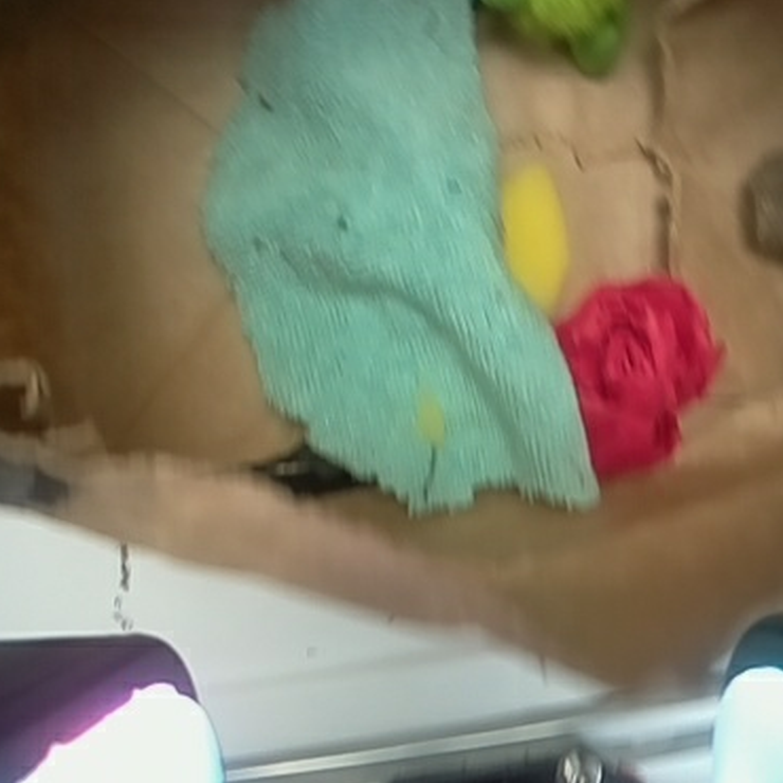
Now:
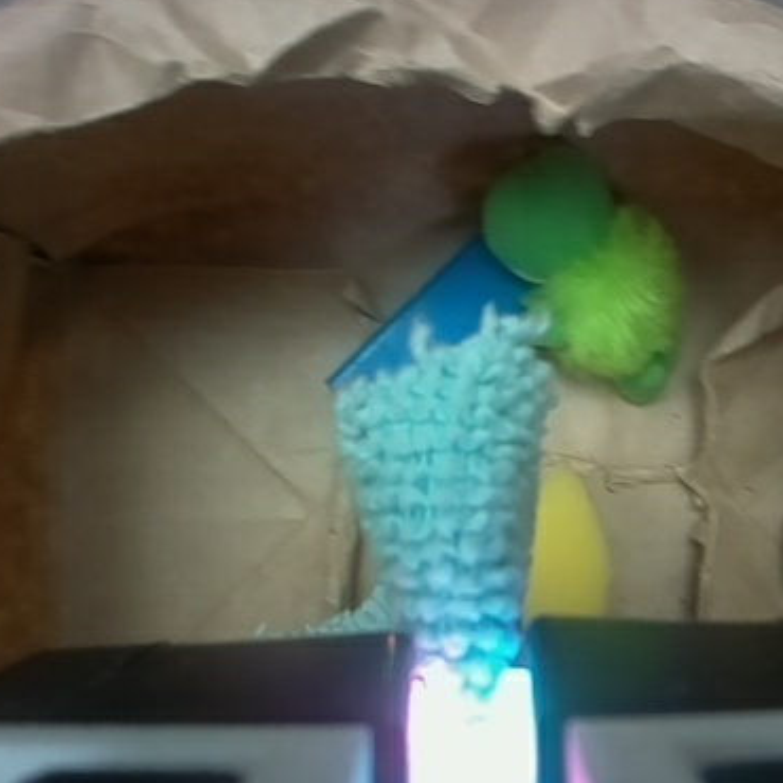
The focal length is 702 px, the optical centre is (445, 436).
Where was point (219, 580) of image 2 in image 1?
[215, 275]
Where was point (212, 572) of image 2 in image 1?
[208, 268]
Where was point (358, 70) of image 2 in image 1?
out of view
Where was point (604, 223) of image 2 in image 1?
out of view
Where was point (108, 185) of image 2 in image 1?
out of view
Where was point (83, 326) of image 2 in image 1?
[44, 40]
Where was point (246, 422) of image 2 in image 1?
[223, 118]
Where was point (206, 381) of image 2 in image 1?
[177, 82]
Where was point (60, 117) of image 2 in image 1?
out of view
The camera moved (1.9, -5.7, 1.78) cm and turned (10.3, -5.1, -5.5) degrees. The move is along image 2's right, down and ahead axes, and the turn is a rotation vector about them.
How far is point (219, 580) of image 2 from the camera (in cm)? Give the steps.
In image 1: (215, 275)
Lens distortion: small
With the camera's turn undone = (215, 275) rotated by (-10.3, 5.1, 5.5) degrees = (297, 389)
Parallax in y = 389 - 580 = -191 px
Pixels from centre = 389 - 436 = -47 px
Depth = (focal length * move down - pixels from centre * move ahead) / parallax = (702 * (-5.7) - (-47) * 1.78) / (-191) = (-4001.4 - (-83.66)) / (-191) = -3917.74 / (-191) = 20.5 cm
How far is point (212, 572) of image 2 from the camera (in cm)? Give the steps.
In image 1: (208, 268)
Lens distortion: small
With the camera's turn undone = (208, 268) rotated by (-10.3, 5.1, 5.5) degrees = (292, 382)
Parallax in y = 382 - 572 = -190 px
Pixels from centre = 382 - 436 = -54 px
Depth = (focal length * move down - pixels from centre * move ahead) / parallax = (702 * (-5.7) - (-54) * 1.78) / (-190) = (-4001.4 - (-96.12)) / (-190) = -3905.28 / (-190) = 20.6 cm
